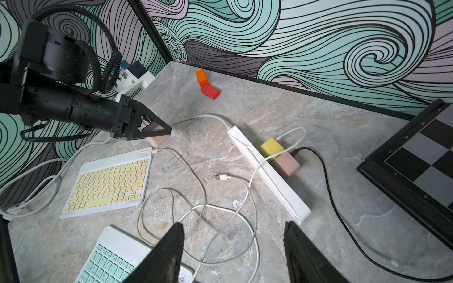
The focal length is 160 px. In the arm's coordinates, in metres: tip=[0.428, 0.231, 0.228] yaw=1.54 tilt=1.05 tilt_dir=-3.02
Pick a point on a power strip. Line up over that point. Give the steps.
Power strip: at (296, 207)
Going straight down, the gripper lands at: (263, 242)
Gap right in the image ~ 0.061 m
Gap up in the image ~ 0.046 m
Image right, in the arm's axes = (cos(yaw), sin(yaw)) = (cos(1.54), sin(1.54)) = (0.031, 1.000)
Image up, in the arm's axes = (-sin(yaw), cos(yaw)) = (-1.000, 0.031)
Move = gap right * image right + gap up * image up = 0.061 * (0.031, 1.000) + 0.046 * (-1.000, 0.031) = (-0.044, 0.062) m
Goal = tip + move = (0.428, 0.231) + (-0.044, 0.062) = (0.384, 0.293) m
Distance to move = sqrt((-0.044)**2 + 0.062**2) = 0.076 m
Lined up before the move (within 0.02 m)? 0.076 >= 0.02, so no
